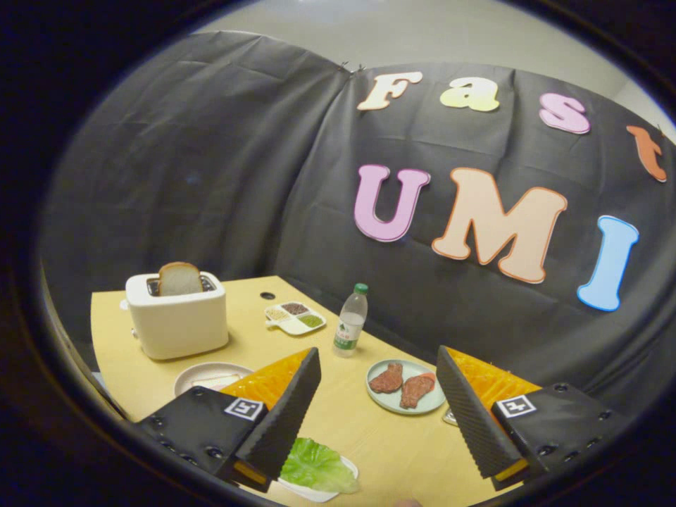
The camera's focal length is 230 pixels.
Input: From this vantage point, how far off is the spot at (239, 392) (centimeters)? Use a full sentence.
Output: The distance between the lens and the spot at (239, 392) is 8.0 centimeters.
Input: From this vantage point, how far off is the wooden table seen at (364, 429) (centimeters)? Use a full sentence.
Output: The distance between the lens and the wooden table seen at (364, 429) is 30.8 centimeters.
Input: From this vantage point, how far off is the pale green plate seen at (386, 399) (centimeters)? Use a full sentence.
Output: The distance between the lens and the pale green plate seen at (386, 399) is 39.3 centimeters.
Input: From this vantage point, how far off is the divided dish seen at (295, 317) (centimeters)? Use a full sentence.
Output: The distance between the lens and the divided dish seen at (295, 317) is 68.3 centimeters.
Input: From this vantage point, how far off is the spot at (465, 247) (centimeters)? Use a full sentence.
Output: The distance between the lens and the spot at (465, 247) is 52.9 centimeters.
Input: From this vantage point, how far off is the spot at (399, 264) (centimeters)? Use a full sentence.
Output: The distance between the lens and the spot at (399, 264) is 67.4 centimeters.
